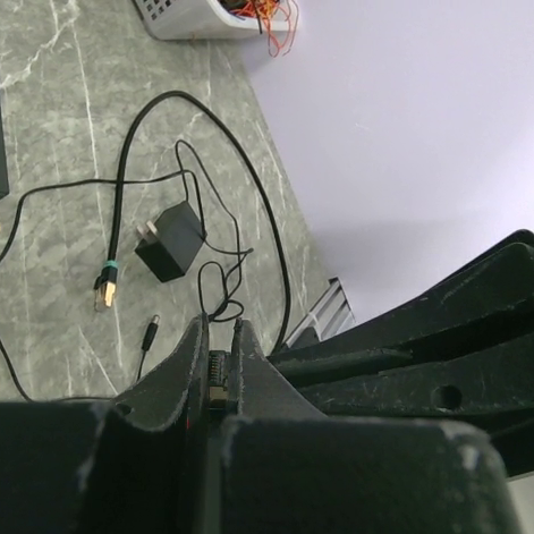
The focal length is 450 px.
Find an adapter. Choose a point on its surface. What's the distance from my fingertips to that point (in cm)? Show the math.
Where the fingertips would meet: pixel (226, 327), depth ~ 14.9 cm
Adapter: pixel (171, 240), depth ~ 41.1 cm
Ahead = object depth - fingertip depth = 41.1 - 14.9 = 26.2 cm
Right of the fingertips ~ -6.1 cm
Down from the fingertips ~ -4.9 cm
Total distance = sqrt(ahead**2 + right**2 + down**2) = sqrt(26.2**2 + (-6.1)**2 + (-4.9)**2) = 27.3 cm
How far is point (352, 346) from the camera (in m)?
0.155
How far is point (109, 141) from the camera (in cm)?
42.4
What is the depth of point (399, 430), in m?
0.032
